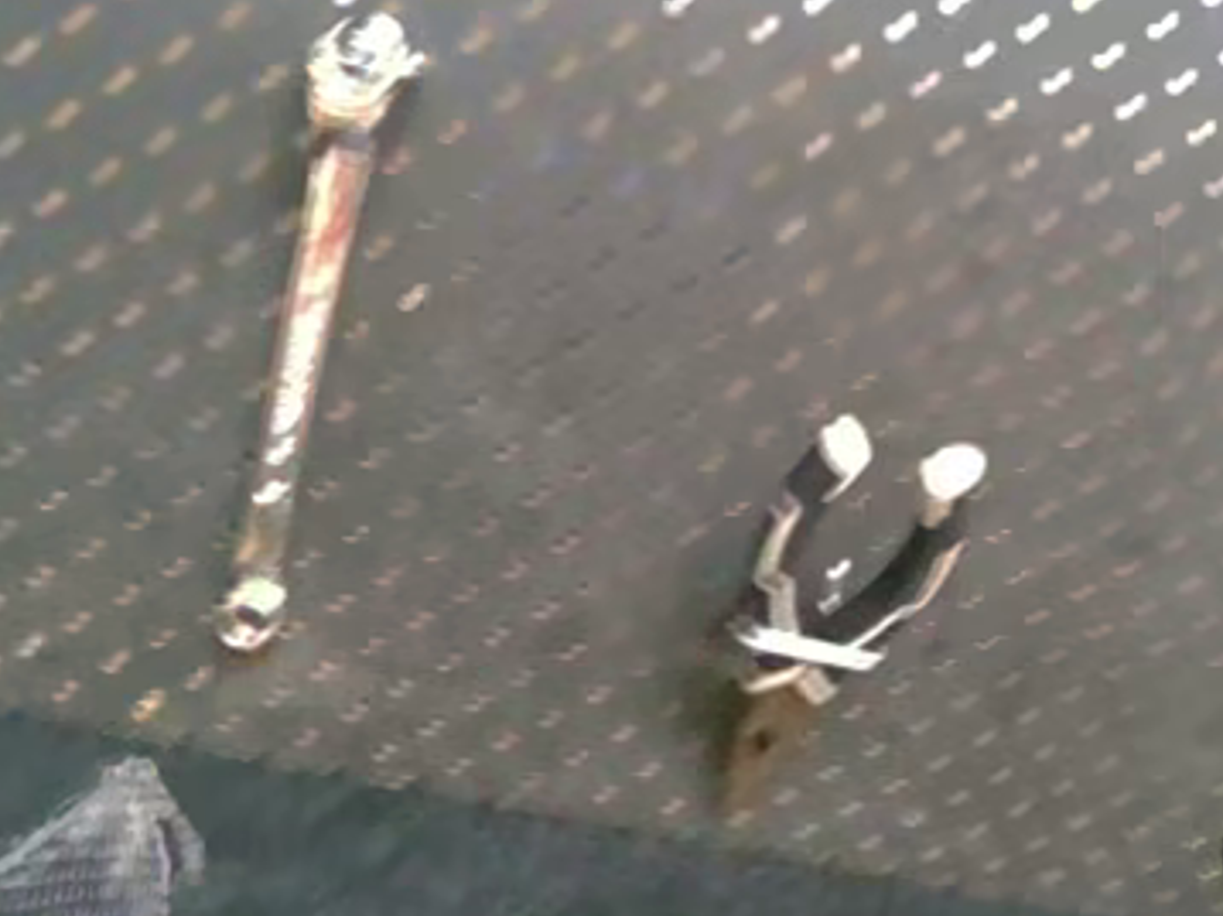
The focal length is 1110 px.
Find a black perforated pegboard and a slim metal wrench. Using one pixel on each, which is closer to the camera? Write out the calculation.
Black perforated pegboard: pixel (1050, 128), depth ≈ 32.7 cm
Slim metal wrench: pixel (367, 59), depth ≈ 29.4 cm
Comparison: 29.4 < 32.7
Closer: slim metal wrench
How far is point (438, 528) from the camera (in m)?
0.35
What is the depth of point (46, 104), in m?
0.30
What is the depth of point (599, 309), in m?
0.33
